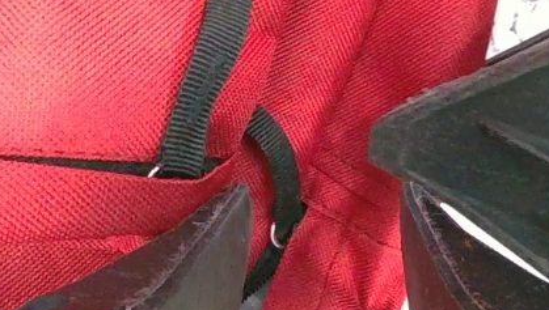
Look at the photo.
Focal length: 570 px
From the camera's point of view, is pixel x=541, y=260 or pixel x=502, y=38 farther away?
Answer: Pixel x=502, y=38
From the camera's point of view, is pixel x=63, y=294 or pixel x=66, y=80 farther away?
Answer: Pixel x=66, y=80
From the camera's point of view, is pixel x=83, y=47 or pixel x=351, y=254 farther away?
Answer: Pixel x=351, y=254
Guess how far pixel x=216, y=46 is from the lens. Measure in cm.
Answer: 13.3 cm
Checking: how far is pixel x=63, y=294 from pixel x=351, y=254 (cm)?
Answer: 10.7 cm
